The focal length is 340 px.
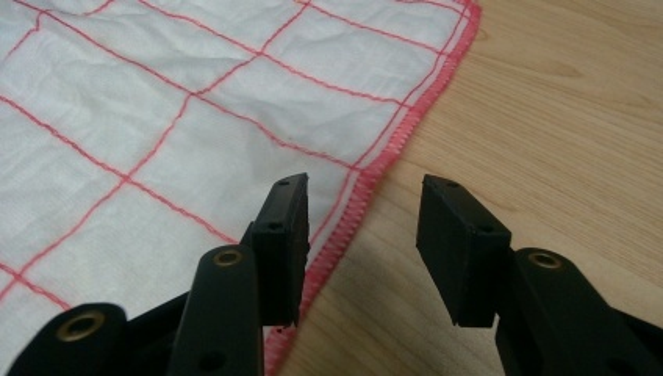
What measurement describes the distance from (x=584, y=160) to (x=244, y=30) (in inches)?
7.01

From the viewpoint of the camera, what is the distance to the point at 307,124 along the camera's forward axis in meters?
0.154

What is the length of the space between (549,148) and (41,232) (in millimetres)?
212

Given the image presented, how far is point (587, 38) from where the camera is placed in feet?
0.616

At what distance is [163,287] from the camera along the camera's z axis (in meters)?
0.120

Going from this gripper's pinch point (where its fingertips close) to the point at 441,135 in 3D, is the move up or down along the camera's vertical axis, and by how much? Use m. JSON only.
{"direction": "up", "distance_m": 0.030}

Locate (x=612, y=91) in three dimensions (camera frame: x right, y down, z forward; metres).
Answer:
(0.141, -0.048, 0.169)

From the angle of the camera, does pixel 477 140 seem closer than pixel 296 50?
Yes

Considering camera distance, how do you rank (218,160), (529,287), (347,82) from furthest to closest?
(347,82) > (218,160) > (529,287)

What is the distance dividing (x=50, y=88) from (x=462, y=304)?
0.651 feet

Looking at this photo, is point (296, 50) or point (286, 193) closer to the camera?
point (286, 193)

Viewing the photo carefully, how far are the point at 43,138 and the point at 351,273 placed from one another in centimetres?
14.6

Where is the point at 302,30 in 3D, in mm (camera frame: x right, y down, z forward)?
(-15, -85, 185)

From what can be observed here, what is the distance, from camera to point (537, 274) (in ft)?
0.207

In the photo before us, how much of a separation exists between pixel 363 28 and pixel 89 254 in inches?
6.55

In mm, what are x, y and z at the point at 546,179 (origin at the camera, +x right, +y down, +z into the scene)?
(92, -4, 144)

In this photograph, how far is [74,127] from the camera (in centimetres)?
15.1

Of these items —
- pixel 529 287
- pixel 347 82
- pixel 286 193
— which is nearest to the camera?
pixel 529 287

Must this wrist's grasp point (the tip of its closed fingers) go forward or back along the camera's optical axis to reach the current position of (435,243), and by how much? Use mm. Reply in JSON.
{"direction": "back", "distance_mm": 25}

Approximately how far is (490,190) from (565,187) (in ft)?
0.108

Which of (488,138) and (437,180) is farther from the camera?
(488,138)

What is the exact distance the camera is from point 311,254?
127 mm

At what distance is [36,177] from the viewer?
0.139m

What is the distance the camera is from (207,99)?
160 mm

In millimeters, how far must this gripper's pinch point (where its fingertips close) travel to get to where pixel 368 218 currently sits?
23

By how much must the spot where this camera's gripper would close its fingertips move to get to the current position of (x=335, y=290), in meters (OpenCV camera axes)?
(-0.007, 0.030, 0.008)

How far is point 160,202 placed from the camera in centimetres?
13.5
